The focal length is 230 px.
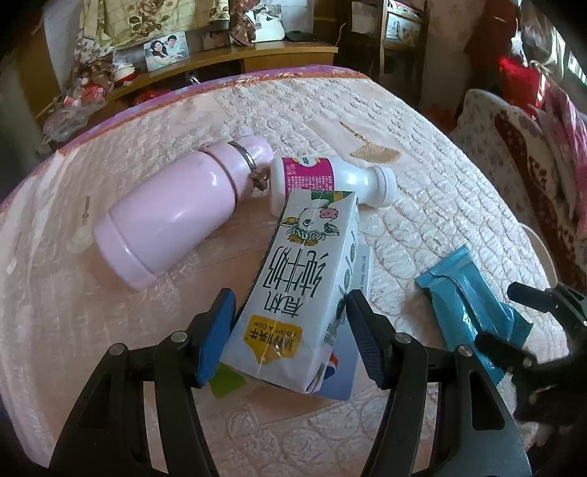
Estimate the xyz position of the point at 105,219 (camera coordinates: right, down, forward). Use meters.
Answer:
(-0.129, -0.015, 0.120)

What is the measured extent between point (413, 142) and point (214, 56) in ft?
3.784

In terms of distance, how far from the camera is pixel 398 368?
0.062m

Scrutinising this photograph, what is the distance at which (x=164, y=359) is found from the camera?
0.061 meters

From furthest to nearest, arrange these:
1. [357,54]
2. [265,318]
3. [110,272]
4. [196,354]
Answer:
[357,54]
[110,272]
[265,318]
[196,354]

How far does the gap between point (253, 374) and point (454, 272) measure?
0.569ft

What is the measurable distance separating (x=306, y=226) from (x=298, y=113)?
0.264 meters

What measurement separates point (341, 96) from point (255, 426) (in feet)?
1.580

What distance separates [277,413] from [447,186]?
0.300 metres

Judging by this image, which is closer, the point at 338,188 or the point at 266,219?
the point at 338,188

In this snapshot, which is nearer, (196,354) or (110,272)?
(196,354)

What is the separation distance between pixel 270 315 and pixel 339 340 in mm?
54

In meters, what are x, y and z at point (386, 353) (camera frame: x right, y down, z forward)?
(0.034, 0.040, 0.068)

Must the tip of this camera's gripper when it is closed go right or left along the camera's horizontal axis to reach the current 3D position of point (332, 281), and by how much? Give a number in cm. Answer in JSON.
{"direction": "right", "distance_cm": 2.0}

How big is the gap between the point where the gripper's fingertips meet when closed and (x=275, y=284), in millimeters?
25

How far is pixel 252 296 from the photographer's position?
0.109 meters

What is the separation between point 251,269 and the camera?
0.177 m

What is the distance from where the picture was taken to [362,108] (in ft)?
1.093

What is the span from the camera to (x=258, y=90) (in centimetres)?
37.5

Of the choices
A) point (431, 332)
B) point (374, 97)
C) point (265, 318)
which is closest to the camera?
point (265, 318)

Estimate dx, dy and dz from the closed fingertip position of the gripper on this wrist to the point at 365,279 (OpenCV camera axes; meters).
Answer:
(0.053, -0.008, 0.021)

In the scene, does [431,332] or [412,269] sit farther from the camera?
[412,269]

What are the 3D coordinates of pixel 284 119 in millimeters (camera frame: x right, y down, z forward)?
(-8, -182, 304)

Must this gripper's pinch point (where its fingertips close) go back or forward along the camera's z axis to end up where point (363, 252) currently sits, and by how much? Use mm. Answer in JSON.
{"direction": "forward", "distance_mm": 35}

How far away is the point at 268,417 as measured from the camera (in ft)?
0.386

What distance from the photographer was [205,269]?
176 mm

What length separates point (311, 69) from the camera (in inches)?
18.12
